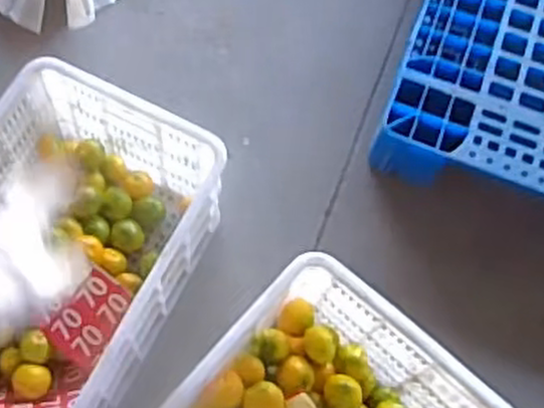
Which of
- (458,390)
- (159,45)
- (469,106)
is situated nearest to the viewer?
(458,390)

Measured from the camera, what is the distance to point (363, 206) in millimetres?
1423

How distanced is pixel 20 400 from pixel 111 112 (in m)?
0.473

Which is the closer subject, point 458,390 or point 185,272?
point 458,390

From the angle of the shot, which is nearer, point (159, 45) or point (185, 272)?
point (185, 272)

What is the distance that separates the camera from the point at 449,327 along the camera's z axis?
1500 millimetres

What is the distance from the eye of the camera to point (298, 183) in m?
1.451

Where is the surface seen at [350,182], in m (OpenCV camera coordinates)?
(0.144, -0.043, 1.439)

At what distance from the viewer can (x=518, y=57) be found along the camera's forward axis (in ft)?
4.641

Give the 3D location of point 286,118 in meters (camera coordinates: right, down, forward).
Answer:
(0.027, -0.170, 1.485)

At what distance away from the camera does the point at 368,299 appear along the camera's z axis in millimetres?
1083

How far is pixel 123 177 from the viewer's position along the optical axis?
133.9 cm

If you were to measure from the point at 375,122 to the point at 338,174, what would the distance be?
134mm

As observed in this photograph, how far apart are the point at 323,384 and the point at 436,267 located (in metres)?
0.371

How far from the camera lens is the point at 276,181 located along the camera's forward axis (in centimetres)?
144.3

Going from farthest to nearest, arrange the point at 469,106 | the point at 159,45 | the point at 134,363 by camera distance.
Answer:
the point at 159,45
the point at 469,106
the point at 134,363

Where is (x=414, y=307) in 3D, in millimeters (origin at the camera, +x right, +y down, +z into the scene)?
(257, 185, 1457)

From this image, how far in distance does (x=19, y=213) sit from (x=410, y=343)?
0.683 m

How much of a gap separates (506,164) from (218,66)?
0.567 metres

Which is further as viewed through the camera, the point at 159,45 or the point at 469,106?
the point at 159,45

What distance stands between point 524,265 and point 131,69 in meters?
0.833

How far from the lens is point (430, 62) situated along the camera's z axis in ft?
4.543

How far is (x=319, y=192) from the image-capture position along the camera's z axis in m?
1.443
